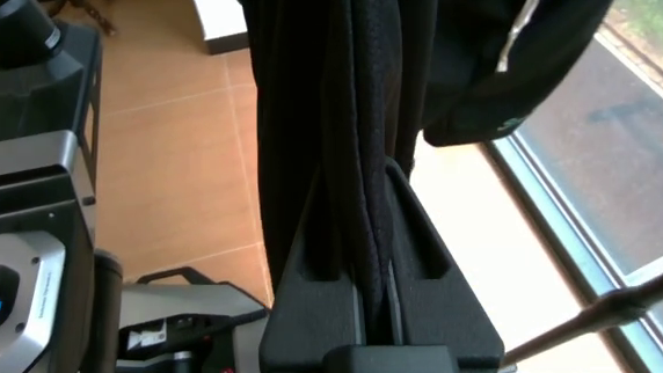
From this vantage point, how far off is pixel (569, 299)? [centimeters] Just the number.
115.2

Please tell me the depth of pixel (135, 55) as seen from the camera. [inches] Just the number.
72.0

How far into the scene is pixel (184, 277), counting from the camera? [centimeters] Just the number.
104.7

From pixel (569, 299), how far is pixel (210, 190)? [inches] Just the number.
49.6

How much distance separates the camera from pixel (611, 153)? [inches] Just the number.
44.3

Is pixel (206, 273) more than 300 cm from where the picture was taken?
no

